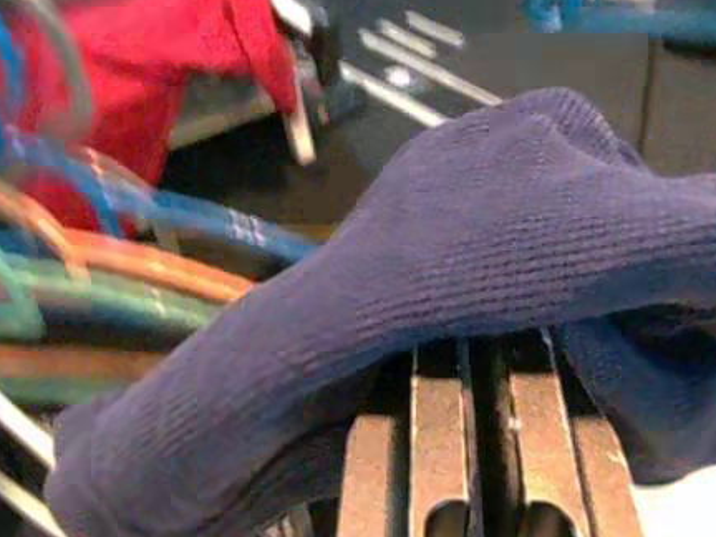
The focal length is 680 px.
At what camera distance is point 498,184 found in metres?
0.089

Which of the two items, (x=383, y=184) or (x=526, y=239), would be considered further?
(x=383, y=184)

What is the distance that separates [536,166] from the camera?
0.090 metres

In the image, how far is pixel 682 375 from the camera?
99 millimetres

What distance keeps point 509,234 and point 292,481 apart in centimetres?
5.5

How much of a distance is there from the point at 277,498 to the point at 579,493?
0.059 metres

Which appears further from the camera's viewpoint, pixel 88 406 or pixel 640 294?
pixel 88 406

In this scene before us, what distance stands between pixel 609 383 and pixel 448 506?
0.035 meters

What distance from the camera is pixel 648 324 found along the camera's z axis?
0.293 feet

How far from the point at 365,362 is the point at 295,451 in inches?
1.11

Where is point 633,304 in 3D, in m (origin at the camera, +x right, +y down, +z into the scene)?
(0.031, 0.004, 0.075)

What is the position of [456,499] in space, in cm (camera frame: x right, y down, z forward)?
(1.0, 2.2, 6.6)

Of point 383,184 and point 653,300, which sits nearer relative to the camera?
point 653,300

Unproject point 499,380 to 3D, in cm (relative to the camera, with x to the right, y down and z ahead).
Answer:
(1.6, 1.3, 7.8)

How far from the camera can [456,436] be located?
2.78 inches

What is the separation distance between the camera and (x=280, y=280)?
98 mm

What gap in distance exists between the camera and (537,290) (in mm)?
74

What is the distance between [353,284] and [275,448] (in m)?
0.029

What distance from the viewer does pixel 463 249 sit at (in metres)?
0.079

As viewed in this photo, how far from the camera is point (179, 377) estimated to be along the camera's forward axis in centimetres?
9.9
